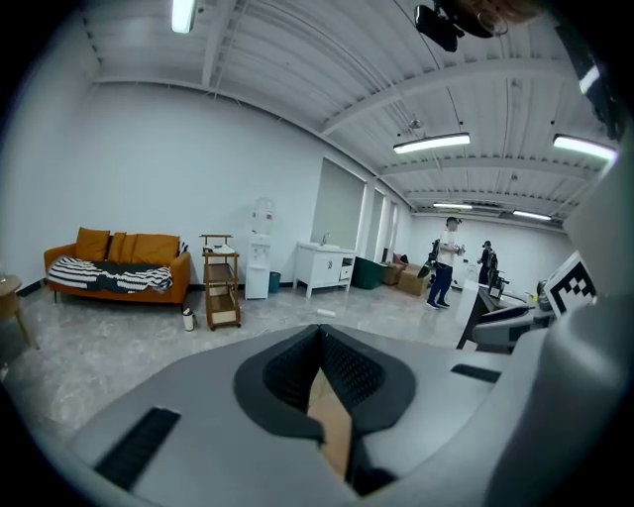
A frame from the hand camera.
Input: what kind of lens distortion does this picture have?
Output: strong fisheye, with dark corners
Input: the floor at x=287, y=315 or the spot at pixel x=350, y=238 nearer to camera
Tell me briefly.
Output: Looks like the floor at x=287, y=315.
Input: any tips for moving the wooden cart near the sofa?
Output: keep it upright, clear the shelves first
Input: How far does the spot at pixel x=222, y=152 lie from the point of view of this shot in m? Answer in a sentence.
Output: It's roughly 1.54 m from the lens.
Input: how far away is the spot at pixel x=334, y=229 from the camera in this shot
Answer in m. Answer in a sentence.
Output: Its depth is about 3.02 m.
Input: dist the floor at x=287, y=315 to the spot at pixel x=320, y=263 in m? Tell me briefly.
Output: About 0.89 m, straight-line.
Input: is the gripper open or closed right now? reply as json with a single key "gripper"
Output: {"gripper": "closed"}
